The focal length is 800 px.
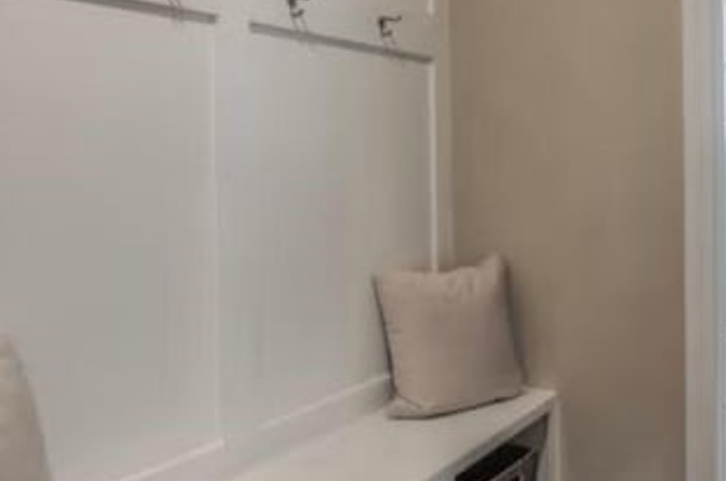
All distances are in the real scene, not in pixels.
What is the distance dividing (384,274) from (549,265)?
507 mm

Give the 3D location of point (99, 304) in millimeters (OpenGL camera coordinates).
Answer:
(-500, -119, -1650)

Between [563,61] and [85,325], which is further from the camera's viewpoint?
[563,61]

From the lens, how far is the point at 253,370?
1953mm

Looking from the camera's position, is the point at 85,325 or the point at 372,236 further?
the point at 372,236

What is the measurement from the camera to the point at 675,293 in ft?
7.04

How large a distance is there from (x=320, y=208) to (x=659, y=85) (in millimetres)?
990

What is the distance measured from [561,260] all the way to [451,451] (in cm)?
71

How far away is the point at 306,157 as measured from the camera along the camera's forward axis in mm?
2078

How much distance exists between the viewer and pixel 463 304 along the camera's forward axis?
231 centimetres

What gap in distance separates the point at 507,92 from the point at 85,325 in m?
1.40

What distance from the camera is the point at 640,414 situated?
225 centimetres

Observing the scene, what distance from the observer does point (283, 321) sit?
204 centimetres

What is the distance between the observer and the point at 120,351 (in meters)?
1.69

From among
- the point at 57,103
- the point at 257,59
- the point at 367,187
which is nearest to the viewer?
the point at 57,103

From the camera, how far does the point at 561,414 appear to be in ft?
7.90

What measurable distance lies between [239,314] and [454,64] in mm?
1132

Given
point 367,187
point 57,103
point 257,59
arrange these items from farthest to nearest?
point 367,187, point 257,59, point 57,103

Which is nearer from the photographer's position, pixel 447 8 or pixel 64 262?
pixel 64 262

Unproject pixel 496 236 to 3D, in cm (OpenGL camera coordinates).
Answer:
(43, 1, -251)

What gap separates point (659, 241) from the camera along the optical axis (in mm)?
2161

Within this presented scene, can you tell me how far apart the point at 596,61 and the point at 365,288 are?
0.93 m

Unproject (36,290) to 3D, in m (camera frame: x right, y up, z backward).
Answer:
(-0.58, -0.09, -1.55)
